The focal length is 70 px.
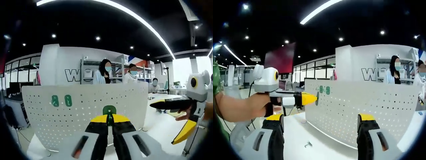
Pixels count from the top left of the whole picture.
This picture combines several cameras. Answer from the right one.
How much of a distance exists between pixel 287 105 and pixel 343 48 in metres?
3.04

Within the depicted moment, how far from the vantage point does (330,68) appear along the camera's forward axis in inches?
156.10

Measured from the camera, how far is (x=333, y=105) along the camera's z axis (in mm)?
352

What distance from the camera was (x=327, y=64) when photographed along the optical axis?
4.14 metres

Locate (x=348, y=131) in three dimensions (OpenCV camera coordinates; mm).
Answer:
(141, 251, 279)

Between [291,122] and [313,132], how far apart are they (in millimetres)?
225

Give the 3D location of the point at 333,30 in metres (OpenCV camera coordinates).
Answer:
(0.519, -2.057, 2.217)

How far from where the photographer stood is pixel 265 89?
13.1 cm

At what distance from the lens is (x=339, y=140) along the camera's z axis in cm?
30.7

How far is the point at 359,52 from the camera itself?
91.40 inches

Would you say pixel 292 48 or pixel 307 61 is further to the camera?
pixel 307 61

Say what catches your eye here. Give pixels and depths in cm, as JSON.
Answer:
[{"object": "white worktop", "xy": [295, 133], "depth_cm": 37.5}]

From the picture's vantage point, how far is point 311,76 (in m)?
5.04

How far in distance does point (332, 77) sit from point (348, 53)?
1153mm

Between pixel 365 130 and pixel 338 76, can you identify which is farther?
pixel 338 76

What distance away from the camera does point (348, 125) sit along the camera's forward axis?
280 millimetres

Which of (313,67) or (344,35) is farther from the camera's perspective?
(313,67)

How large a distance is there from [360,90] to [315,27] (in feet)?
9.43
